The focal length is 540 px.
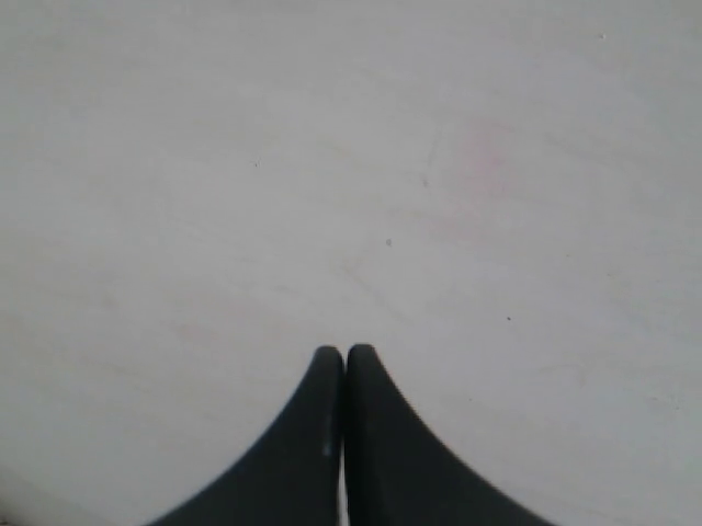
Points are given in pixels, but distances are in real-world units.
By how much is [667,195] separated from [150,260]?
1.141 ft

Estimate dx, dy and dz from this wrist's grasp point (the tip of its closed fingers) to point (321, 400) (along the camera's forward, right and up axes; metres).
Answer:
(-0.030, -0.004, 0.005)

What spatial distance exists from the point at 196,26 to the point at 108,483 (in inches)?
13.06

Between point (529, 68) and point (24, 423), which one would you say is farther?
point (529, 68)

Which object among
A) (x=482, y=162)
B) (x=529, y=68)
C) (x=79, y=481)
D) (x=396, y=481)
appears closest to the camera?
(x=396, y=481)

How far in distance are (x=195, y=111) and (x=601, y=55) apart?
310 mm

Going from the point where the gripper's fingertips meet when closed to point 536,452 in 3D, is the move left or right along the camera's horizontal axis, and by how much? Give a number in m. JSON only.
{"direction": "right", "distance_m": 0.106}

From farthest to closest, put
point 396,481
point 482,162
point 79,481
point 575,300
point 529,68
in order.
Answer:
point 529,68, point 482,162, point 575,300, point 79,481, point 396,481

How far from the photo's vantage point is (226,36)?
429mm

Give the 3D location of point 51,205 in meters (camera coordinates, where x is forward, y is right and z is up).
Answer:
(0.370, -0.203, 0.024)

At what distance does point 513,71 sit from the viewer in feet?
1.352

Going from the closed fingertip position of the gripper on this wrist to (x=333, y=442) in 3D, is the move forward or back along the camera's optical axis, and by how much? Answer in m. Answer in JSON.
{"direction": "back", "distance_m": 0.040}

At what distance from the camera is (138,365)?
1.074ft

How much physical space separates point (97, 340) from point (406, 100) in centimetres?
26.6

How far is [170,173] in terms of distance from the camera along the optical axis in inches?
14.95

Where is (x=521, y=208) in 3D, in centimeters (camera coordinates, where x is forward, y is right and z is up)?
(36.7, 11.6, 2.2)

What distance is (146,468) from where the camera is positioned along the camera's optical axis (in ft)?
0.999

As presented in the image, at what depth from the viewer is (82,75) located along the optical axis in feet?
1.361

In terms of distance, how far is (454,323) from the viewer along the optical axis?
13.25 inches

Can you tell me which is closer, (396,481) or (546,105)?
(396,481)

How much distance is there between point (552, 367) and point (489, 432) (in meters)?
0.055

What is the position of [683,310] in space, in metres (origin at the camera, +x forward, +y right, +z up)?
(0.338, 0.207, -0.043)

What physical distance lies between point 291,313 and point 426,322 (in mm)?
85

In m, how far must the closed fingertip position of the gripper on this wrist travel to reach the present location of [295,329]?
0.219

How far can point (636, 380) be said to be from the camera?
32.2 cm

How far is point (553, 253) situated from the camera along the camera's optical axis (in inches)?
13.93

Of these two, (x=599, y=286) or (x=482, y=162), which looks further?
(x=482, y=162)
